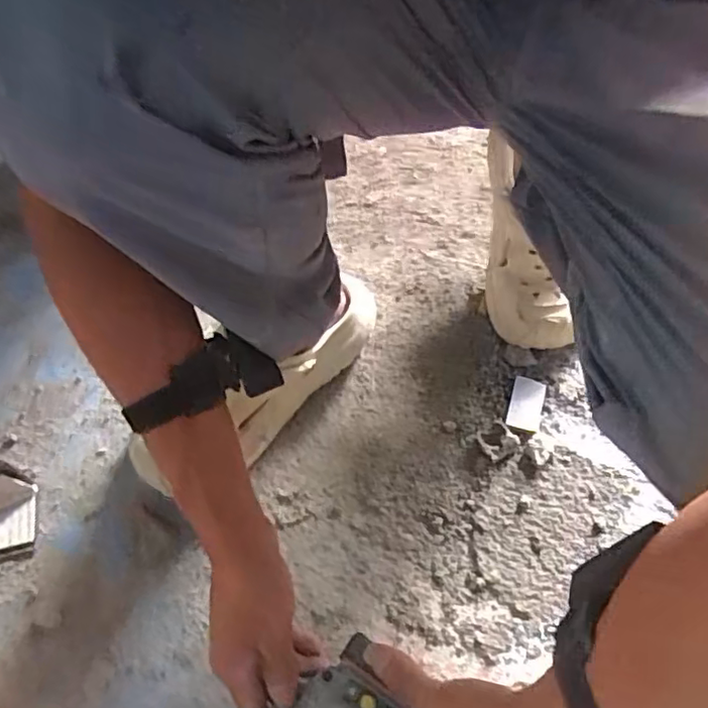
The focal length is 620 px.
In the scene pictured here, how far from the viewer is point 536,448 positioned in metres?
0.610

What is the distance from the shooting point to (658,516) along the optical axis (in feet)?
1.922

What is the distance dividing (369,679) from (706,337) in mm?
319

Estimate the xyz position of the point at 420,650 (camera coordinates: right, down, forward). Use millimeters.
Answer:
(57, 254, 532)

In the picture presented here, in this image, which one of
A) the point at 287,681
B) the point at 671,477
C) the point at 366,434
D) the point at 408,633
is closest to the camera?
the point at 671,477

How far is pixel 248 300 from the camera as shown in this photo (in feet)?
1.370

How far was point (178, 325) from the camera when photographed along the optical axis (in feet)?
1.399

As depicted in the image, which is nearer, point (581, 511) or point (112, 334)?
point (112, 334)

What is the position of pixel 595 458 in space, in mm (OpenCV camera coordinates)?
(237, 102, 608)

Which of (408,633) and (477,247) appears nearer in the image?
(408,633)

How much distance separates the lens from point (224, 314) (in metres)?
0.397

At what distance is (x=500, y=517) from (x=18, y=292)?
59.6 centimetres

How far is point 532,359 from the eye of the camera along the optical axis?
2.193 ft

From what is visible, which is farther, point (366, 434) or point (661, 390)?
point (366, 434)

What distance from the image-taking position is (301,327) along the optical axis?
493mm

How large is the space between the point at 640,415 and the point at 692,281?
0.063 meters

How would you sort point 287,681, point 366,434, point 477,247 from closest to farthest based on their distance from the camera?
point 287,681 → point 366,434 → point 477,247

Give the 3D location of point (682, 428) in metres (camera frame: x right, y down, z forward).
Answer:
(0.137, 0.031, 0.260)

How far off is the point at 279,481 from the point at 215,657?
0.652ft

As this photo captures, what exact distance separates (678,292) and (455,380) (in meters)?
0.407

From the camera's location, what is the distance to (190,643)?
550mm

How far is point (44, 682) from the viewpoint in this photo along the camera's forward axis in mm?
535

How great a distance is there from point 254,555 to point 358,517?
0.562ft
